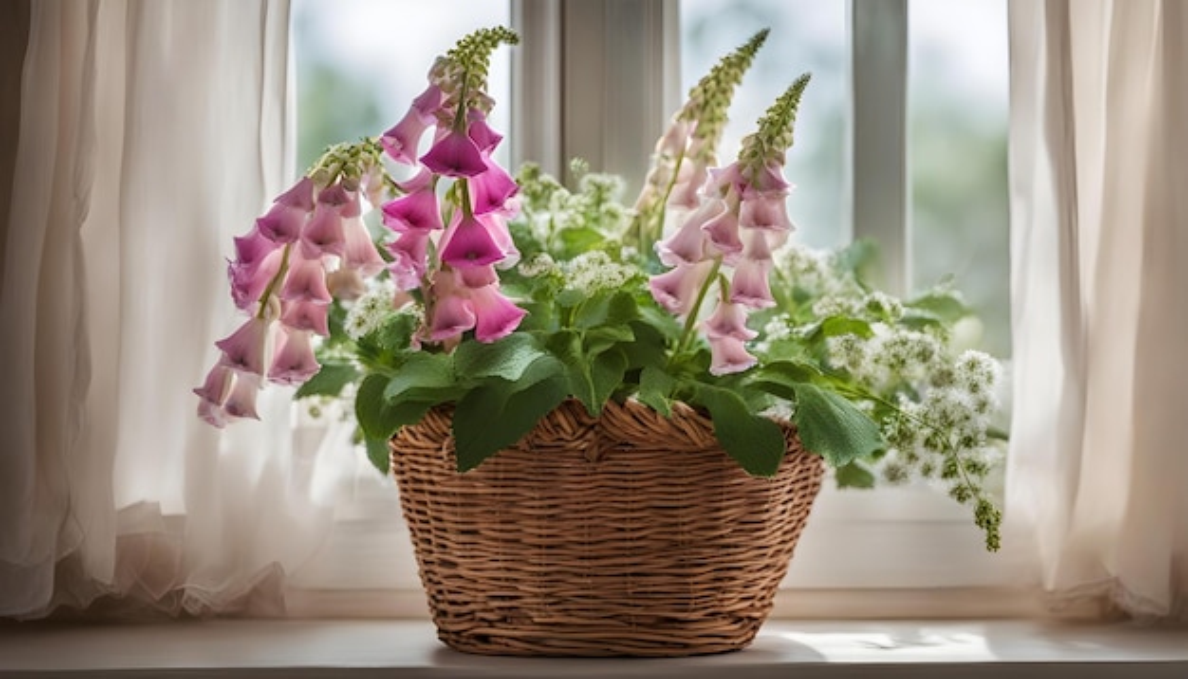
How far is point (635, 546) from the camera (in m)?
1.665
